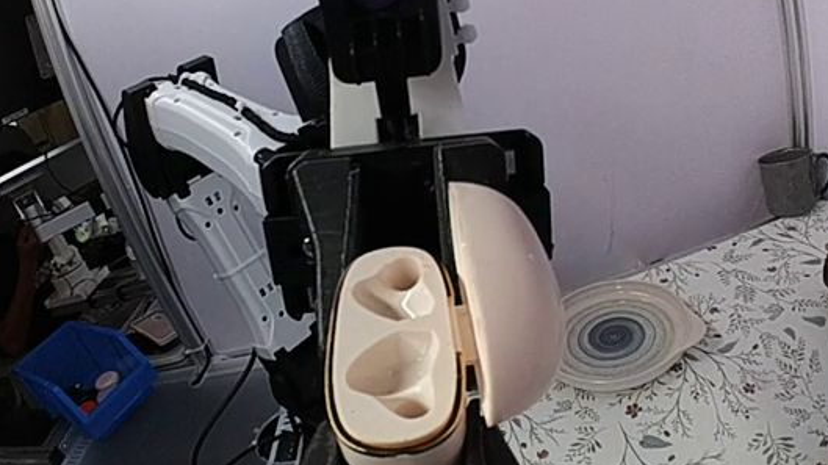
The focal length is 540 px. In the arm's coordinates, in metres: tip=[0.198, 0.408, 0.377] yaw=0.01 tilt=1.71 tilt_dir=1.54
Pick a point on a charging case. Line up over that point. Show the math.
Charging case: at (404, 346)
Where the gripper would land: (408, 441)
Error right in the image ≈ 0.006 m
Error up in the image ≈ 0.002 m
Image right, in the arm's axes = (cos(yaw), sin(yaw)) = (cos(0.01), sin(0.01)) = (1.000, 0.010)
Image up, in the arm's axes = (-sin(yaw), cos(yaw)) = (-0.010, 1.000)
Move = error right * image right + error up * image up = 0.006 * (1.000, 0.010) + 0.002 * (-0.010, 1.000) = (0.006, 0.002) m
Target = tip + move = (0.198, 0.408) + (0.006, 0.002) = (0.204, 0.410) m
Distance to move = sqrt(0.006^2 + 0.002^2) = 0.006 m
Lined up to begin with (within 0.02 m)? 0.006 < 0.02, so yes
